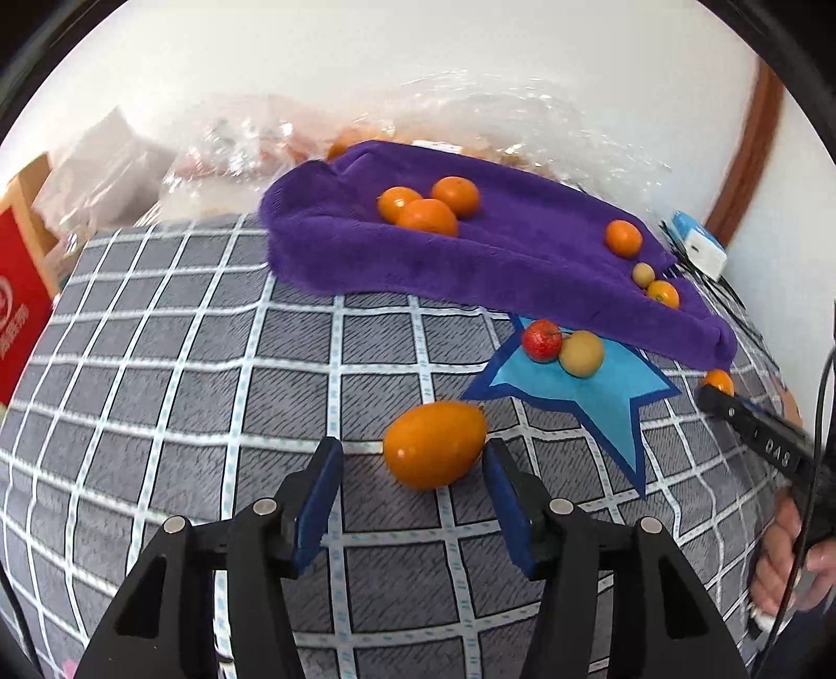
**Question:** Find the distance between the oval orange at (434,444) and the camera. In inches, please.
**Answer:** Close to 4.0 in.

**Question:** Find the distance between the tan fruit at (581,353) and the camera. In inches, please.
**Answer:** Close to 6.1 in.

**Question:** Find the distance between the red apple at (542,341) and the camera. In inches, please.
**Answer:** Close to 6.2 in.

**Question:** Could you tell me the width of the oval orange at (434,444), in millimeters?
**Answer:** About 38 mm, judging by the image.

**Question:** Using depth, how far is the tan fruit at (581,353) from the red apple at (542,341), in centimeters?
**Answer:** 2.3 cm

